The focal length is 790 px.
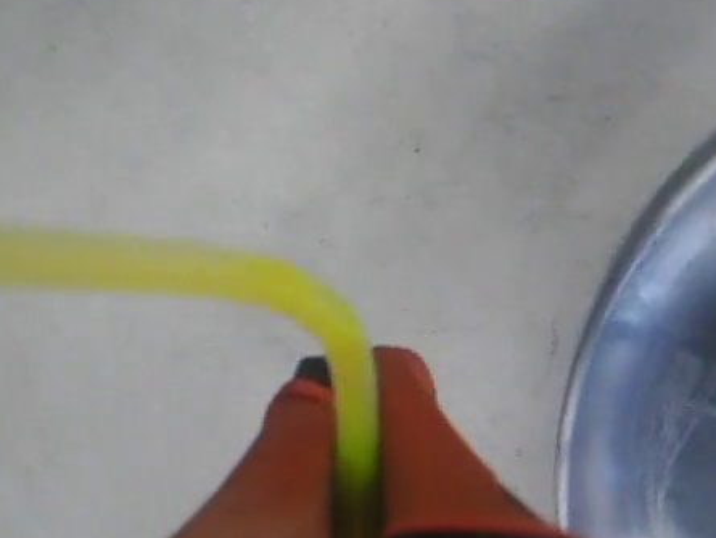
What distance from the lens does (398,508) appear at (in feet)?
0.256

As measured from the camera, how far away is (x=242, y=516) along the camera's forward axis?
77mm

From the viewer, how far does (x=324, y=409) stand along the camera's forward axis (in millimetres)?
98

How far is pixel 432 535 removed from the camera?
0.238 feet

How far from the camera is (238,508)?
0.259ft

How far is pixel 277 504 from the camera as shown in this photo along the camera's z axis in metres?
0.079

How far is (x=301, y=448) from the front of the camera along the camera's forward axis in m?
0.089

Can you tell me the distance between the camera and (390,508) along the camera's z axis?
0.079m

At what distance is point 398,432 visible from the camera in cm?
9.2
